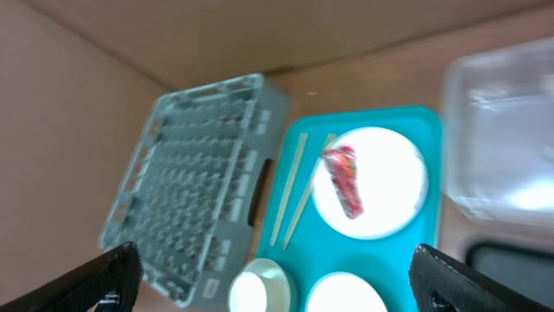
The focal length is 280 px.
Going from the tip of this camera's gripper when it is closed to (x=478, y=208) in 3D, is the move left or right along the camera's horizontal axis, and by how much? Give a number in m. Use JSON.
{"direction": "right", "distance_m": 0.214}

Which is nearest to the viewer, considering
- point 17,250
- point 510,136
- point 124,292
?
point 124,292

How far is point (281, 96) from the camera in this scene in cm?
65.0

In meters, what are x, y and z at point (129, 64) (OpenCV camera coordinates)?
(-0.484, -0.301, 0.930)

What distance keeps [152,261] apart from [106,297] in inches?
29.49

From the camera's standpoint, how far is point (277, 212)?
568 millimetres

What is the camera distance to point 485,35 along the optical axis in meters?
0.45

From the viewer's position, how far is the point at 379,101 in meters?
0.52

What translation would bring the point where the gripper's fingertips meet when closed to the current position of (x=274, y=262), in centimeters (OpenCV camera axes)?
(0.1, 16.8, 43.7)

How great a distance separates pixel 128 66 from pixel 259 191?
2.209 feet

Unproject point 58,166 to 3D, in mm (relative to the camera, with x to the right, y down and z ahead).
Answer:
(-623, 35, 801)

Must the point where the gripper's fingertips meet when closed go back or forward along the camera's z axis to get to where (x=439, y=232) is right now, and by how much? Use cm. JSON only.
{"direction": "forward", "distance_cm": 28.7}

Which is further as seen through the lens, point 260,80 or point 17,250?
point 17,250

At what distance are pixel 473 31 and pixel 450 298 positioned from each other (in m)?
0.54

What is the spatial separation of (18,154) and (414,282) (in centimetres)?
96.9

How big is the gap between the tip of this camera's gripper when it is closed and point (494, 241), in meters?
0.38

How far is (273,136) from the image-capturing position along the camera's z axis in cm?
63.1

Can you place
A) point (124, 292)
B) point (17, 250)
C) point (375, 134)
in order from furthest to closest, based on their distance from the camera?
point (17, 250)
point (375, 134)
point (124, 292)

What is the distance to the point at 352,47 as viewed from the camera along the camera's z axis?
1.910 feet

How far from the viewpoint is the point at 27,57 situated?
744mm

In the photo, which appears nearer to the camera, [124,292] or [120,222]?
[124,292]

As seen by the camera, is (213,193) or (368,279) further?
(213,193)

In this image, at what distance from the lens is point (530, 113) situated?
36.5 cm

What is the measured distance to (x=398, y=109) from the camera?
1.553ft

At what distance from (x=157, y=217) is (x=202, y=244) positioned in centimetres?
23.1

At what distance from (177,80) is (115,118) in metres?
0.24

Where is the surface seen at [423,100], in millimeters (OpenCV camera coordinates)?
(251, -92, 470)
